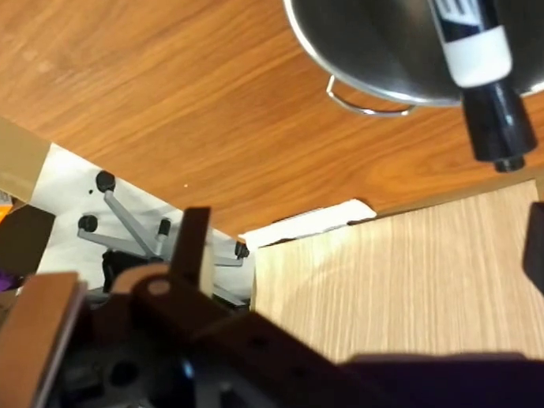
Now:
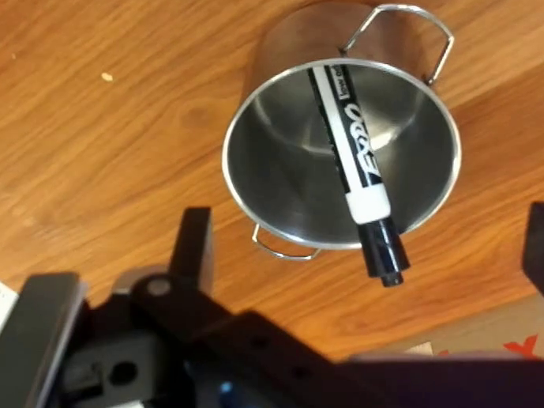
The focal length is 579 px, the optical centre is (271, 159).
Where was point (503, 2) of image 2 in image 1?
out of view
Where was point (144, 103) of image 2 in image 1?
out of view
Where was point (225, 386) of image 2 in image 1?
on the gripper
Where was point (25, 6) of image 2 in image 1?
out of view
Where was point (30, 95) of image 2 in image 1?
out of view
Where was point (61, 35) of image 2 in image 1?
out of view
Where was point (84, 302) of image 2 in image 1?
on the gripper
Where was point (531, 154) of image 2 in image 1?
out of view
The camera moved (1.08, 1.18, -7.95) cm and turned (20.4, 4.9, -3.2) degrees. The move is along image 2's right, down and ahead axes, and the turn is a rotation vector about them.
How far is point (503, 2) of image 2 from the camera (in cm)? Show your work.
In image 1: out of view, so can't triangulate
Estimated depth: about 25.6 cm
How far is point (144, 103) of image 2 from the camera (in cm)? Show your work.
In image 1: out of view, so can't triangulate
Estimated depth: about 31.0 cm
